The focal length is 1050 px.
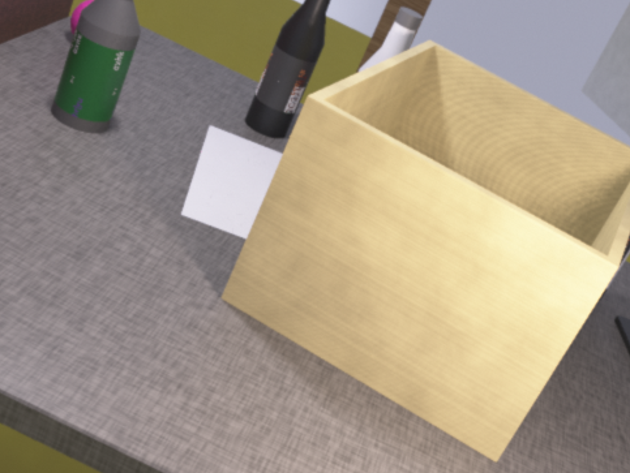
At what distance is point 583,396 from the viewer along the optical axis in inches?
44.33

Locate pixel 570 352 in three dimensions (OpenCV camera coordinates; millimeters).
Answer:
(297, 135, 1207)

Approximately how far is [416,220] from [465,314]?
94mm

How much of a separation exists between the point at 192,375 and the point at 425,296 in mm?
216

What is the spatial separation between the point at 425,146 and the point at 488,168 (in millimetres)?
82

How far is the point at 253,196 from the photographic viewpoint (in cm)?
122.9

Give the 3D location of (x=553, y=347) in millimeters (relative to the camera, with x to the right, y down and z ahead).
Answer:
(205, 95, 896)

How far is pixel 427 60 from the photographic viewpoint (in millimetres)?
1257

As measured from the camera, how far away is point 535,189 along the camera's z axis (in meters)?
1.260

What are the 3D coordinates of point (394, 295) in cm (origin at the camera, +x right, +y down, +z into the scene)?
(7.1, 5.3, 93.7)

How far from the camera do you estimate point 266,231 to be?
96.5cm

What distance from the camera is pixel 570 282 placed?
2.866 ft

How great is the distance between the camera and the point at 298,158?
93.2cm

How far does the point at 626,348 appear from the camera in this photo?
4.183 feet

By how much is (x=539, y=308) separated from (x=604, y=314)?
0.489m

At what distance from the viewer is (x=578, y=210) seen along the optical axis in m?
1.249

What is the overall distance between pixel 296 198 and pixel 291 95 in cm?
46.2

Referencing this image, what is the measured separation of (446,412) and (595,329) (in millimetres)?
412
